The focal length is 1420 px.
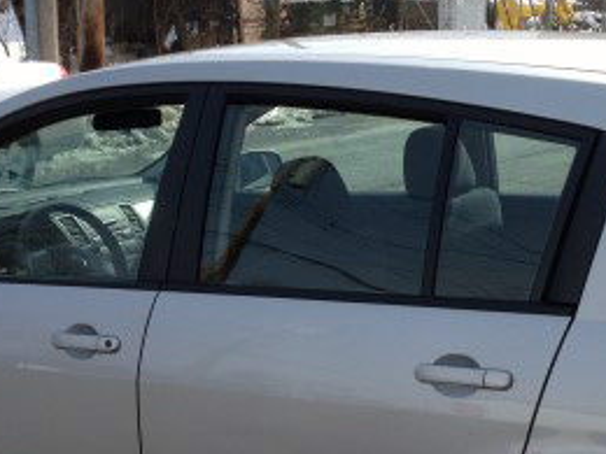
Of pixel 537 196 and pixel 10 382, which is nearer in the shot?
pixel 537 196

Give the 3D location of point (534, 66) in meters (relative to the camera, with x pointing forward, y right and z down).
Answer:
(3.21, 0.52, -0.36)

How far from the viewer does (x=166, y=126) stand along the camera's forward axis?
144 inches

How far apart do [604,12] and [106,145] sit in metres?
35.1

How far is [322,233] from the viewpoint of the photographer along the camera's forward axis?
3.35 meters

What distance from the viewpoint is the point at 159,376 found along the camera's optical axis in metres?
3.40

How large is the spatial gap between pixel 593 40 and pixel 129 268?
1308 mm

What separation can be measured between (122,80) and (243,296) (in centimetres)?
74

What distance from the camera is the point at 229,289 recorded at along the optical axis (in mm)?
3396

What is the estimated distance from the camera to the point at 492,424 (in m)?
2.90

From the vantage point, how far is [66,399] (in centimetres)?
359

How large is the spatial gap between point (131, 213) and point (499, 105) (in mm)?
1093

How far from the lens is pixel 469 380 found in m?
2.93

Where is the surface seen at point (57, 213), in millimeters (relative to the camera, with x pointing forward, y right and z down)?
(3971, -682, -37)

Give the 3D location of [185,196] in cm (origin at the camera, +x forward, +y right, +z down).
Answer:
(353, -29, -7)

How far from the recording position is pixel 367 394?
3.06m

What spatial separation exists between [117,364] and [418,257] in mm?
831

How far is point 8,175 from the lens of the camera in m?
4.08

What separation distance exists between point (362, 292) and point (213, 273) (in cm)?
43

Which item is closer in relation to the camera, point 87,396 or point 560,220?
point 560,220
